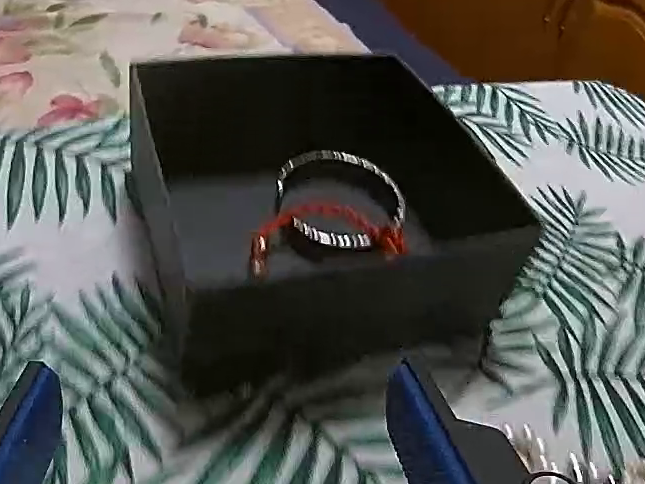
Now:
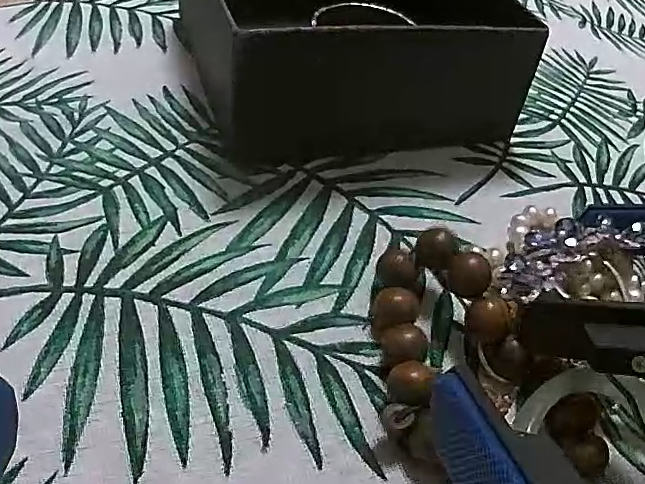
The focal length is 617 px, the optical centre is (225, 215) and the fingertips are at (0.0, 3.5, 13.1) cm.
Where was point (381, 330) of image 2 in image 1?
out of view
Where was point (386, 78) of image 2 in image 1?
[356, 294]
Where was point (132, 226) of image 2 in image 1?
[81, 470]
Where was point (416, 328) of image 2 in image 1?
out of view
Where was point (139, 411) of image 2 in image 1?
out of view
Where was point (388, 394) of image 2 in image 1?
out of view
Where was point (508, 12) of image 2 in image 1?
[496, 196]
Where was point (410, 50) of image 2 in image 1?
[383, 276]
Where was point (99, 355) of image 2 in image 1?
out of view
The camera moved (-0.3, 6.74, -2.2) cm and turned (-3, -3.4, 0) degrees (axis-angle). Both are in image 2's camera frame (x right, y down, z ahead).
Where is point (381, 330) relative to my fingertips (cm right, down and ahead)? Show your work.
Match in image 1: out of view, so can't triangulate
Depth by eye ≈ 17.1 cm
Right of the camera ≈ 4.5 cm
Down from the camera ≈ 3.3 cm
From the fingertips = (right, down, depth) − fingertips = (4.5, 3.3, 17.1) − (0.0, 3.5, 13.1) = (4.5, -0.2, 4.0) cm
Between the fingers? no
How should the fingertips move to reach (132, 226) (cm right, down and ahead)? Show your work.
Match in image 1: (81, 470)
Lens distortion: too large to triangulate
Depth by eye ≈ 20.6 cm
Right of the camera = (x − centre x) × depth / focal length = (132 − 225) × 20.6 / 617 = -3.1 cm
Down from the camera = (y − centre y) × depth / focal length = (226 − 215) × 20.6 / 617 = 0.4 cm
From the fingertips = (right, down, depth) − fingertips = (-3.1, 0.4, 20.6) − (0.0, 3.5, 13.1) = (-3.1, -3.1, 7.5) cm
Between the fingers? no
